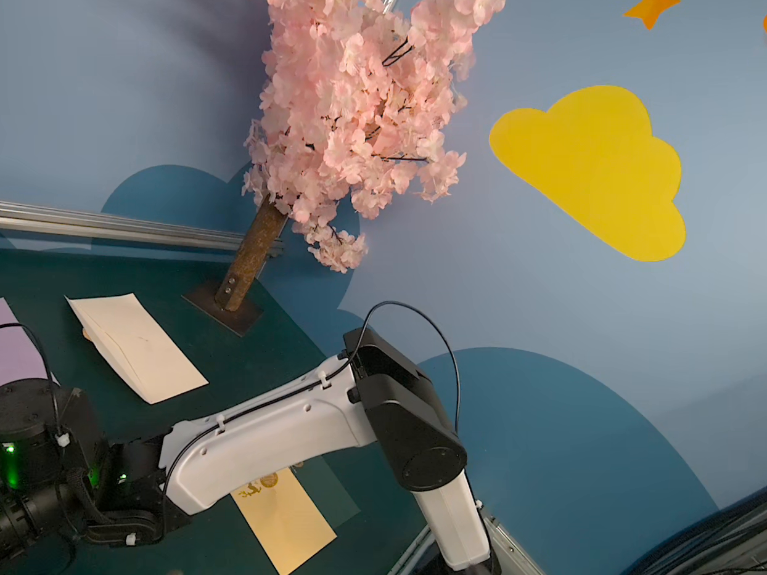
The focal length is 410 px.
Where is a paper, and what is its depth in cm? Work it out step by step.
Position in the image: (121, 329)
Opposite edges: (95, 298), (177, 394)
Span in pixels = √((177 − 95)² + (394 − 298)²) = 126 px
Actual span ≈ 20.1 cm
Depth = focal length × actual span / span in pixels = 410 × 20.1 / 126 = 65.4 cm
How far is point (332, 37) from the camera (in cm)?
48.6
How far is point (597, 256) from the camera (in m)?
0.689
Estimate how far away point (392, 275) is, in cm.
88.0
